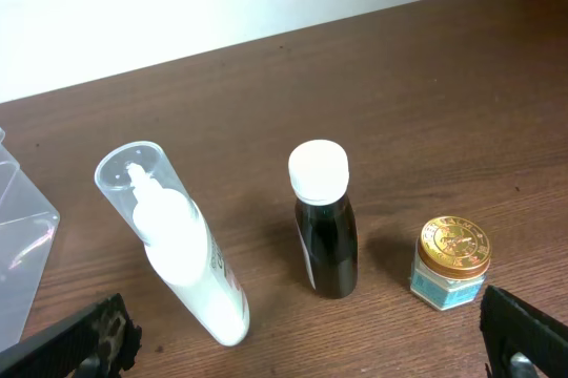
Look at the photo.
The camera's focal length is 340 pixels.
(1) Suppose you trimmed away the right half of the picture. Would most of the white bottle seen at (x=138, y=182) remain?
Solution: yes
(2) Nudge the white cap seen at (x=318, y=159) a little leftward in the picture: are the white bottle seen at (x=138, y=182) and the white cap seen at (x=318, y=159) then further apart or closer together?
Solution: closer together
